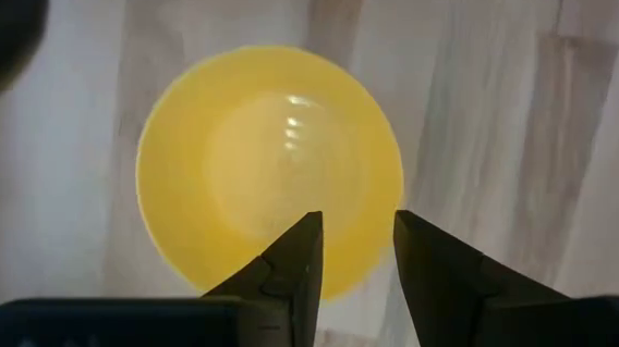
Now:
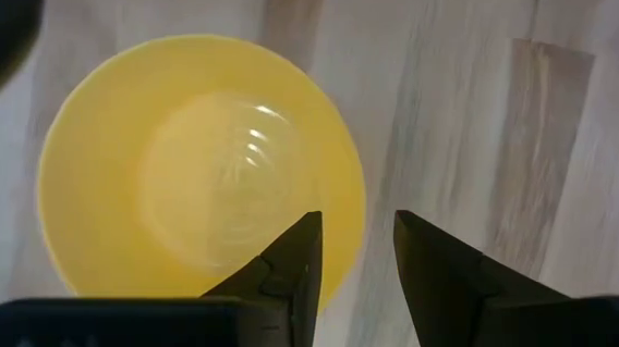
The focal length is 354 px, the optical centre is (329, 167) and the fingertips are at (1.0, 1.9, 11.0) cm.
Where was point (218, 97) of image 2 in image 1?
[273, 96]
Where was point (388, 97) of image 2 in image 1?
[421, 90]
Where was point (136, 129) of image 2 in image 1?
[207, 128]
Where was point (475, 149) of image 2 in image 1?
[502, 138]
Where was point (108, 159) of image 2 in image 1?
[185, 153]
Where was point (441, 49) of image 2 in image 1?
[470, 44]
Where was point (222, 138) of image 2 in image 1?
[277, 131]
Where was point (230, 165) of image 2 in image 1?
[284, 155]
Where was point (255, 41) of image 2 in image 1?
[302, 46]
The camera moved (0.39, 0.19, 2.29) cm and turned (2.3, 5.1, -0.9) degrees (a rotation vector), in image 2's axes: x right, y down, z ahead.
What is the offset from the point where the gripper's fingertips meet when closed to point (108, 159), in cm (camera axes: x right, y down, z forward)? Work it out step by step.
Same point in image 1: (185, 153)
Lens distortion: small
Corrected for the turn = (185, 153) rotated by (-2.3, -5.1, 0.9) degrees = (147, 164)
Disparity in x = 147 - 108 = 39 px
Pixels from centre = 147 - 329 = -182 px
Depth = (focal length * move right - pixels from centre * move ahead) / disparity = (354 * 0.39 - (-182) * 2.29) / 39 = (138.06 - (-416.78)) / 39 = 554.84 / 39 = 14.2 cm
Right of the camera = (x - centre x) * depth / focal length = (108 - 329) * 14.2 / 354 = -8.9 cm
Down from the camera = (y - centre y) * depth / focal length = (159 - 167) * 14.2 / 354 = -0.3 cm
From the fingertips = (right, down, depth) - fingertips = (-8.9, -0.3, 14.2) - (1.0, 1.9, 11.0) = (-9.9, -2.2, 3.2) cm
Is that point where the fingertips would close? no
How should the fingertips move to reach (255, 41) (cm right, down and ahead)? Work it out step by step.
Same point in image 1: (302, 46)
Lens distortion: small
Corrected for the turn = (302, 46) rotated by (-2.3, -5.1, 0.9) degrees = (272, 60)
Disparity in y = 60 - 41 = 19 px
Pixels from centre = 60 - 167 = -107 px
Depth = (focal length * move down - pixels from centre * move ahead) / disparity = (354 * 0.19 - (-107) * 2.29) / 19 = (67.26 - (-245.03)) / 19 = 312.29 / 19 = 16.4 cm
Right of the camera = (x - centre x) * depth / focal length = (255 - 329) * 16.4 / 354 = -3.4 cm
Down from the camera = (y - centre y) * depth / focal length = (41 - 167) * 16.4 / 354 = -5.8 cm
From the fingertips = (right, down, depth) - fingertips = (-3.4, -5.8, 16.4) - (1.0, 1.9, 11.0) = (-4.4, -7.7, 5.4) cm
Is that point where the fingertips would close? no
